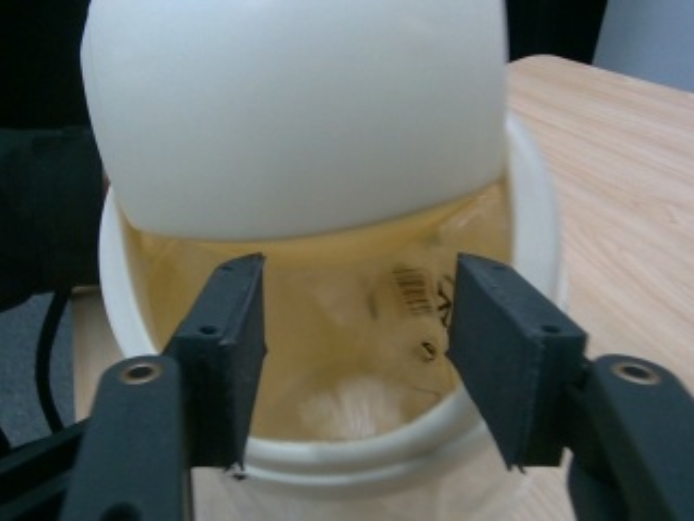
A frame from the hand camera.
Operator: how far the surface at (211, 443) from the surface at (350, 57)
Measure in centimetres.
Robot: 7.0cm
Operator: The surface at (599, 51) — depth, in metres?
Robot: Roughly 1.444m from the viewpoint.
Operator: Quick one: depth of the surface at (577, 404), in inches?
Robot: 2.7in from the camera.
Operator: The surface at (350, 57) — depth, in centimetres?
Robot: Approximately 8.5cm.
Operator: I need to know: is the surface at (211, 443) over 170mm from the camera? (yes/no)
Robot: No
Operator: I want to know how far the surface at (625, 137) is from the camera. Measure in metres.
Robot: Depth: 0.427m.
